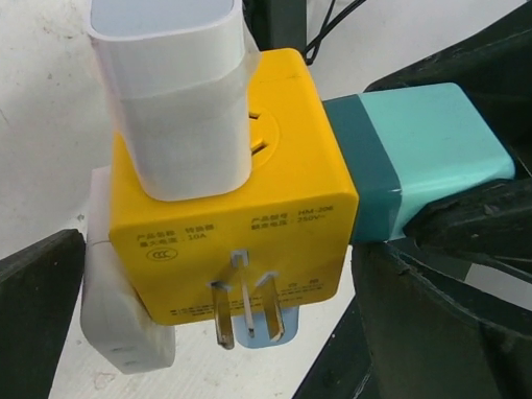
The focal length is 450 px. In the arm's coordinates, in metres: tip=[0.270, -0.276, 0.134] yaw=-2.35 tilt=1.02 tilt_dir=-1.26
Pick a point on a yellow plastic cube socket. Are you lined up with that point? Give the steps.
Yellow plastic cube socket: pixel (241, 194)
Where the gripper would land, going straight down: (216, 240)
Error right in the picture ≈ -0.021 m, ignoring height (the point only appears right of the landing spot because of the viewpoint)
Error up in the picture ≈ 0.017 m
Picture right, in the arm's axes = (cos(yaw), sin(yaw)) = (cos(-2.35), sin(-2.35)) = (-0.703, -0.711)
Picture up, in the arm's axes = (-sin(yaw), cos(yaw)) = (0.711, -0.703)
Move = error right × picture right + error up × picture up = -0.021 × (-0.703, -0.711) + 0.017 × (0.711, -0.703) = (0.027, 0.003) m
New position = tip + move = (0.270, -0.276) + (0.027, 0.003) = (0.297, -0.273) m
Distance to move = √(0.027² + 0.003²) = 0.027 m
Lined up (within 0.02 m)? 0.027 ≥ 0.02, so no
